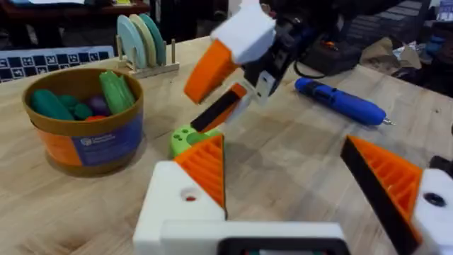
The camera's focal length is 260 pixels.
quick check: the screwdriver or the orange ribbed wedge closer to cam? the orange ribbed wedge
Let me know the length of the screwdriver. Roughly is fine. 23 centimeters
